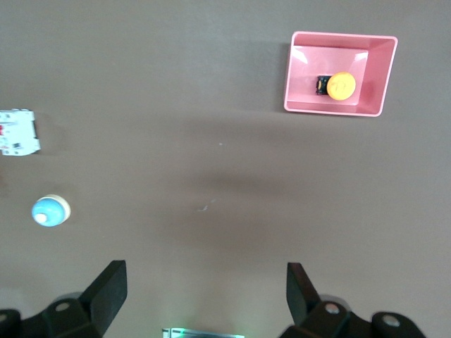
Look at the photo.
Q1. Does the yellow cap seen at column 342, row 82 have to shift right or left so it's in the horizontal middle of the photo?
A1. left

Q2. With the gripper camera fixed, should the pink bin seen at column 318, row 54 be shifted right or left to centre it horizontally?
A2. left

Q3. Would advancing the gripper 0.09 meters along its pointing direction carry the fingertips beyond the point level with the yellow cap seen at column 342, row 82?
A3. No

